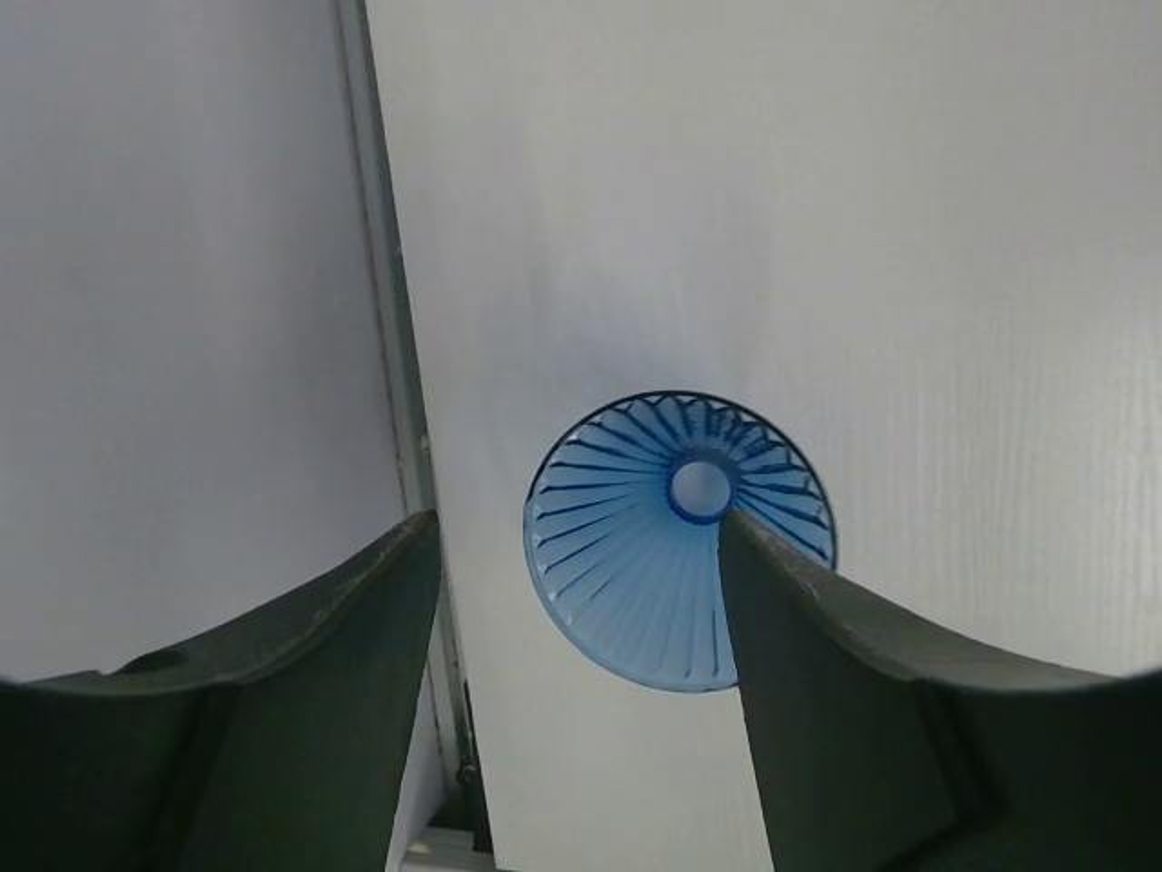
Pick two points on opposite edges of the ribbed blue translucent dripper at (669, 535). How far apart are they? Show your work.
Actual size ~ 9.0 cm
Edge pixels: (578, 647), (764, 419)
Size in the image = sqrt((764 - 578)**2 + (647 - 419)**2) = 294 px
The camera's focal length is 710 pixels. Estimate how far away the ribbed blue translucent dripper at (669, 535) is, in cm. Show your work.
Distance = focal length * actual size / size in the image = 710 * 9.0 / 294 = 21.7 cm
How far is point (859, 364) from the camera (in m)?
0.262
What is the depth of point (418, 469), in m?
0.322
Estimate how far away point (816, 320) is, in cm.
26.4
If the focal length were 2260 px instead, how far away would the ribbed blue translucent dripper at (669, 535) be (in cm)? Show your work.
Distance = focal length * actual size / size in the image = 2260 * 9.0 / 294 = 69.2 cm
